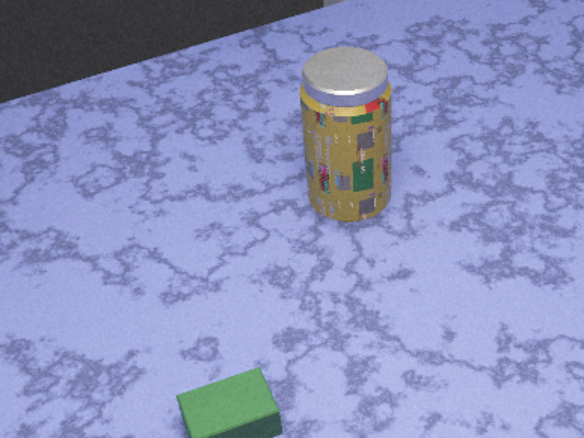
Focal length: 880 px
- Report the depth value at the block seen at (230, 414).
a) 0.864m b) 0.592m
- b
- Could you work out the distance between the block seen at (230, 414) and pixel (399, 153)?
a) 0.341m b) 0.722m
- a
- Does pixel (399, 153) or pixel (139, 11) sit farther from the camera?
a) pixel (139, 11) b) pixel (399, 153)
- a
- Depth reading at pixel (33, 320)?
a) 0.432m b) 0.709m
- b
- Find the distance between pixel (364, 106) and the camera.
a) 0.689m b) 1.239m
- a
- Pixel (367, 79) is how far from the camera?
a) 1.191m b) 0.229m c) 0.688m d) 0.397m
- c
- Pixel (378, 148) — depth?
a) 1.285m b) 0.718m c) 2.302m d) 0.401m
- b
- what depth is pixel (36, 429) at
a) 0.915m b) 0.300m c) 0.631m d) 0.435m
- c
